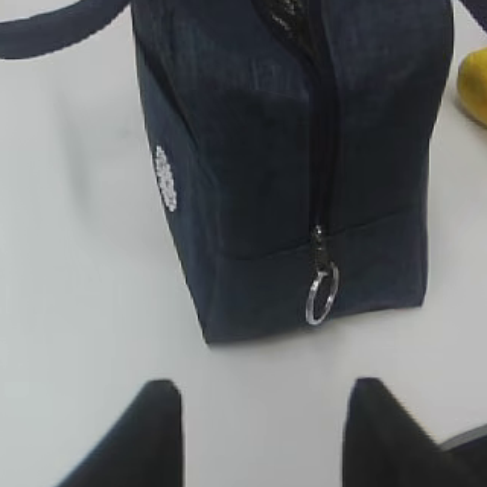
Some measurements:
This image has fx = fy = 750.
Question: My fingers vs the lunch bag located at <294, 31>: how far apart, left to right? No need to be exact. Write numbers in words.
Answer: right by twelve millimetres

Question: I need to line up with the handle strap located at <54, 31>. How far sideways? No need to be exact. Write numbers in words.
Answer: left by seventy-two millimetres

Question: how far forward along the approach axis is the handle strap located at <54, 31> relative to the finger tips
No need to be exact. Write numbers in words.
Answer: one hundred seventy-two millimetres

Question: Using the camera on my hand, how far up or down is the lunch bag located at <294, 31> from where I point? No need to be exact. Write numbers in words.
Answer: up by forty-six millimetres

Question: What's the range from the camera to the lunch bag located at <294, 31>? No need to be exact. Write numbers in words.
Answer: two hundred fifty-three millimetres

